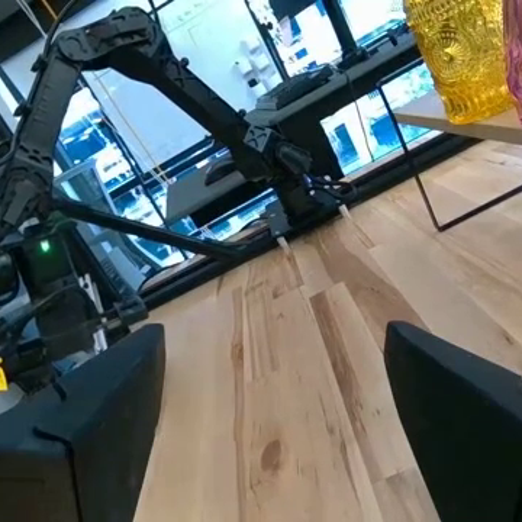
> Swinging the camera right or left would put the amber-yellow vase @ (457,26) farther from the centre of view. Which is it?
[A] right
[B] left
[B]
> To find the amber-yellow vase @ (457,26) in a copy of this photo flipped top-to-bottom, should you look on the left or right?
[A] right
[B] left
[A]
